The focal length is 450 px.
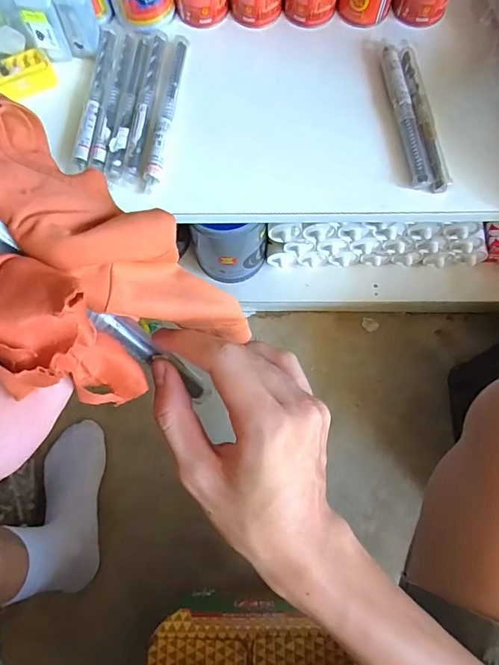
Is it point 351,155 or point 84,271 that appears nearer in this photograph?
point 84,271

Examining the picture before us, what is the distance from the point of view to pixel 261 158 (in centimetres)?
56.8

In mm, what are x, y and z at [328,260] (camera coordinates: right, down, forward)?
(128, -117, 728)

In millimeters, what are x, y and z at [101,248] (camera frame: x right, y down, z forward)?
(-62, -35, 187)

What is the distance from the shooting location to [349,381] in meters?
0.75

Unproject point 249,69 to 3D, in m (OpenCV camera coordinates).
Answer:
(0.000, -0.304, 0.520)

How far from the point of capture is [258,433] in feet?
0.67

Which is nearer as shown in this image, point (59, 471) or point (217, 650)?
point (217, 650)

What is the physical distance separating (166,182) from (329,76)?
0.23 metres

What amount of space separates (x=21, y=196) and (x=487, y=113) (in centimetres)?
45.8

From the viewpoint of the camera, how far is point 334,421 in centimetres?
72.1

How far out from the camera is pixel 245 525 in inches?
8.78

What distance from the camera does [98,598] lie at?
66.0cm

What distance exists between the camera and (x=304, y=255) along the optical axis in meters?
0.71

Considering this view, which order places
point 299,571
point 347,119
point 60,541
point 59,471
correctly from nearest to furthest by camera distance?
point 299,571 → point 347,119 → point 60,541 → point 59,471

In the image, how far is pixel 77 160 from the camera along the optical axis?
1.422 feet

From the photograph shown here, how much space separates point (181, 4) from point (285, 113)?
6.20 inches

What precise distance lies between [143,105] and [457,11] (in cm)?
34.7

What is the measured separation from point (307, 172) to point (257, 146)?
7.1 centimetres

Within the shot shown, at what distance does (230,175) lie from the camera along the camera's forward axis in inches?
22.67

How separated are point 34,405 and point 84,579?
1.748 feet

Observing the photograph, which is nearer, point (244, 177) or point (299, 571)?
point (299, 571)

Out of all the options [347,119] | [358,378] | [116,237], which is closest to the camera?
[116,237]
